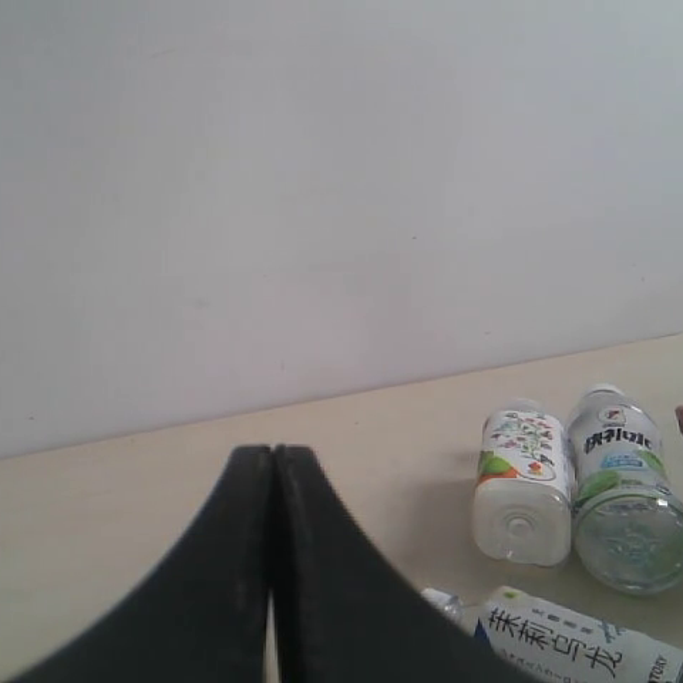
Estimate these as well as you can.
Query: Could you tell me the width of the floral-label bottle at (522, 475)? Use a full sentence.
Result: The real width of the floral-label bottle at (522, 475) is roughly 6.3 cm.
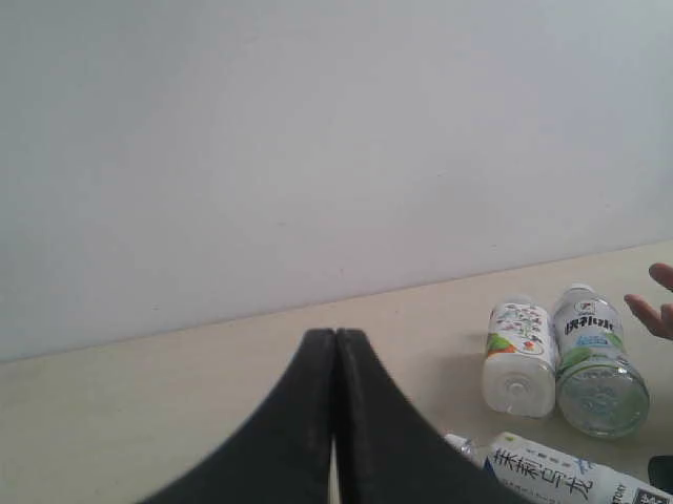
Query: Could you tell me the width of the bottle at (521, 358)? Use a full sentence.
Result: The real width of the bottle at (521, 358) is roughly 5.9 cm.
